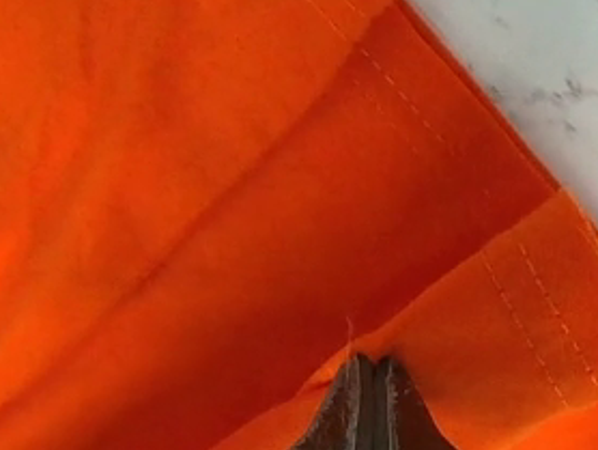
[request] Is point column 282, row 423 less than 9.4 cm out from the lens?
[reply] No
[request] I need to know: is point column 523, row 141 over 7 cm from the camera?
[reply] Yes
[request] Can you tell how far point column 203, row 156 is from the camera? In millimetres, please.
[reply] About 187 mm
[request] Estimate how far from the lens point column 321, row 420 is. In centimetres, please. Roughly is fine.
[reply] About 11 cm
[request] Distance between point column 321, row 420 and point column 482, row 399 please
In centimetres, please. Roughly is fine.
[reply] About 5 cm
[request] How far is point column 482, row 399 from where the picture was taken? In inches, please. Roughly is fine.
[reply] About 6 in
